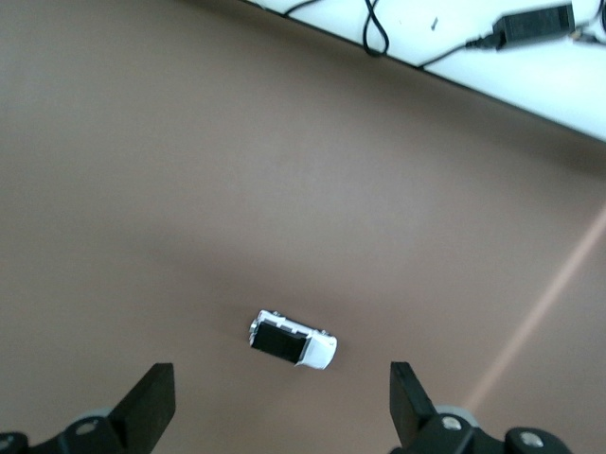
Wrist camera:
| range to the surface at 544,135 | 0.567 metres |
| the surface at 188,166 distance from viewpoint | 0.559 metres |
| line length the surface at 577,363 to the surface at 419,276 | 0.292 metres |
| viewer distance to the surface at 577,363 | 0.582 metres |
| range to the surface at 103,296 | 0.564 metres |
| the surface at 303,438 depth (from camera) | 0.579 metres |
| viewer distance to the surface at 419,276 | 0.572 metres |
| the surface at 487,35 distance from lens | 0.545 metres |
